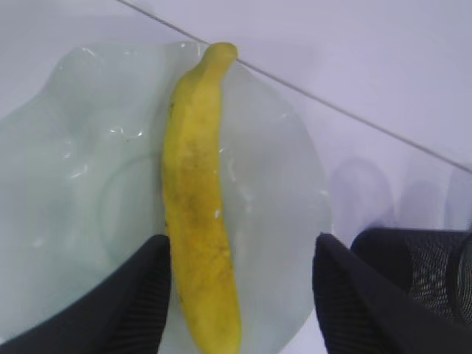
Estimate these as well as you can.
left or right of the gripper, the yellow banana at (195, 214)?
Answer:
Looks like left.
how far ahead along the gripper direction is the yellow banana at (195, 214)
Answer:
About 11 centimeters.
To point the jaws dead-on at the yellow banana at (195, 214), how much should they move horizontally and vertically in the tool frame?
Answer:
The gripper should go 3 centimeters to the left and 5 centimeters down.
